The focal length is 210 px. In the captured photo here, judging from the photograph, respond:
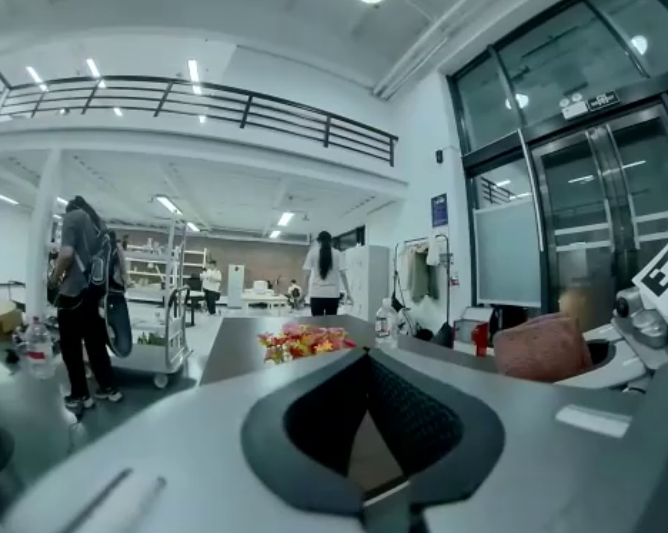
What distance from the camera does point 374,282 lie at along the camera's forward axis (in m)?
3.456

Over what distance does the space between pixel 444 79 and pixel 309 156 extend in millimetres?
2684

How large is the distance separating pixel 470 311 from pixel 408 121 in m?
3.247

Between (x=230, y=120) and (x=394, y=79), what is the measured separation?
294.6 cm

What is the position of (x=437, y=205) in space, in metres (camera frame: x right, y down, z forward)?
(1.397, -0.820, 2.631)

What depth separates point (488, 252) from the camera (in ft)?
7.375

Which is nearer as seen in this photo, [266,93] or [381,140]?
[266,93]

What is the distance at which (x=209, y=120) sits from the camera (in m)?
2.353

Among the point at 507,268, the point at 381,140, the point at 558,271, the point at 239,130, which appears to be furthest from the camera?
the point at 381,140

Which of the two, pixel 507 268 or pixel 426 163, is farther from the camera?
pixel 426 163

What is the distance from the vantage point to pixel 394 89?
3193 millimetres

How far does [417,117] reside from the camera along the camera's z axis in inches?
114.98

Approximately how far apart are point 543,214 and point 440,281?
1.442 metres

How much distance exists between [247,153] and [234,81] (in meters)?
1.387

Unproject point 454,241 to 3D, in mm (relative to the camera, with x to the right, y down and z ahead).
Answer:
(1480, -293, 2381)

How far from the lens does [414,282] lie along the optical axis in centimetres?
248.5

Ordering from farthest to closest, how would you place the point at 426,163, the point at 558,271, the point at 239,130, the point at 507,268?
the point at 426,163
the point at 239,130
the point at 507,268
the point at 558,271

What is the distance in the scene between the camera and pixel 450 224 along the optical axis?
2.439m

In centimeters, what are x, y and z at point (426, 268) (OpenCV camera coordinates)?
(115.4, 4.0, 255.6)

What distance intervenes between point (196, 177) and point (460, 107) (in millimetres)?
4381

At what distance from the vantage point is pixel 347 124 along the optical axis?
3.110 m

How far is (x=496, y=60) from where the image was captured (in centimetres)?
174.3

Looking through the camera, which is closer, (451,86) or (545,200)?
(545,200)
